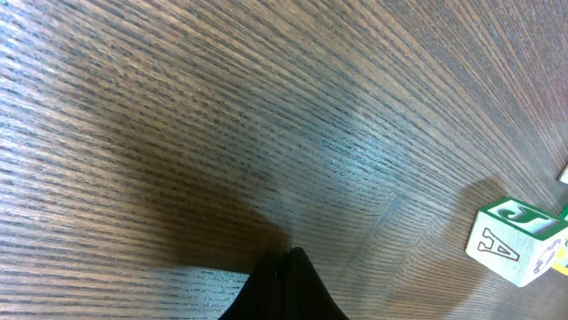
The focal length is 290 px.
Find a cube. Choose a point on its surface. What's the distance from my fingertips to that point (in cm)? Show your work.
Where the fingertips would meet: at (282, 262), depth ≈ 9.5 cm
Cube: at (517, 235), depth ≈ 14.0 cm
Forward = object depth − fingertip depth = 14.0 − 9.5 = 4.5 cm
Right of the fingertips ≈ 11.5 cm
Down from the fingertips ≈ 0.3 cm
Distance = √(forward² + right² + down²) = √(4.5² + 11.5² + 0.3²) = 12.4 cm
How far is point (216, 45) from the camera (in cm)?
6.4
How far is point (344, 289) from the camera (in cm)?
12.6
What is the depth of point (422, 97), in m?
0.10
